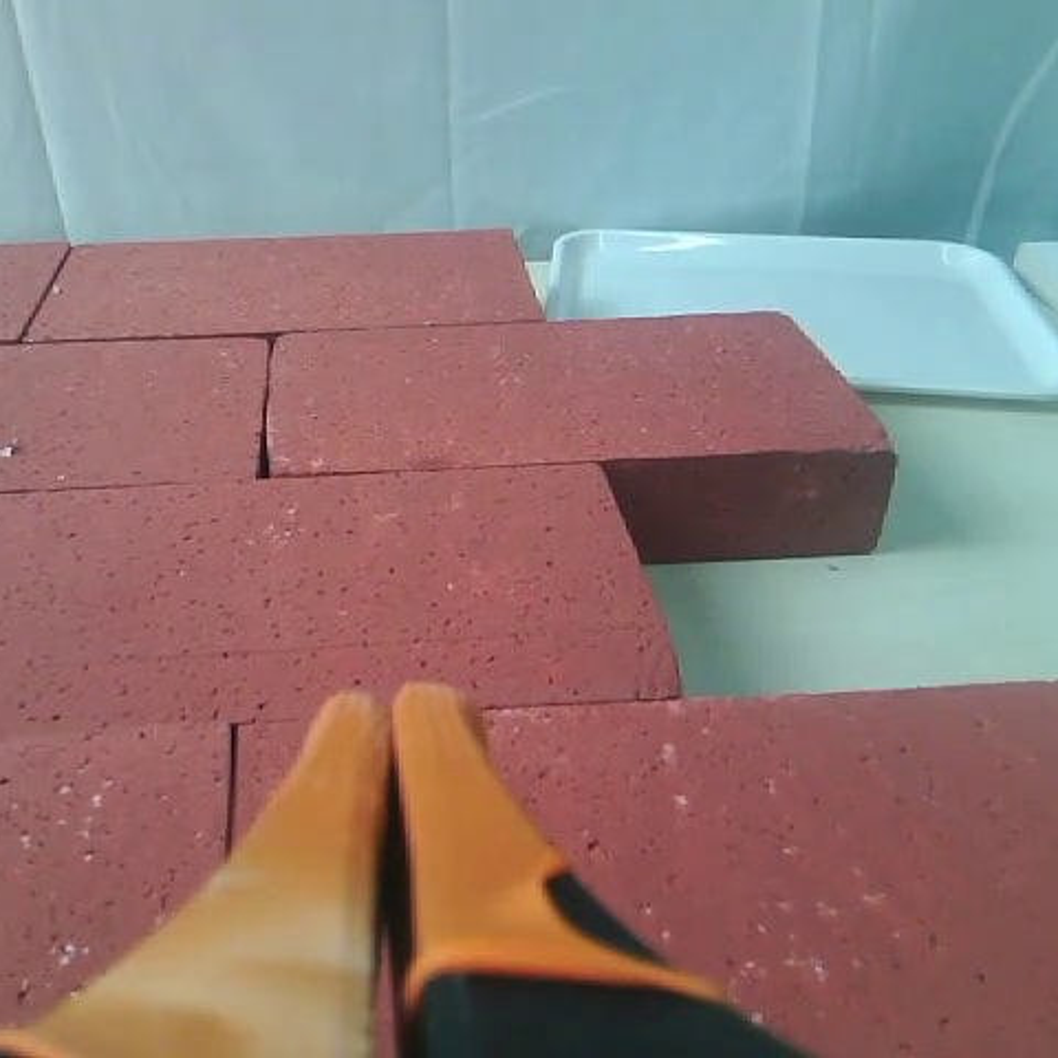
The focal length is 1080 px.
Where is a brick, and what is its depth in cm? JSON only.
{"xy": [741, 450], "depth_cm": 40.7}
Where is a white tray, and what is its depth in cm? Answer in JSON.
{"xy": [913, 318], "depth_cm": 60.9}
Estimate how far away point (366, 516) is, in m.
0.374
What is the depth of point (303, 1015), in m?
0.062
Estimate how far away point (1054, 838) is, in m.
0.263
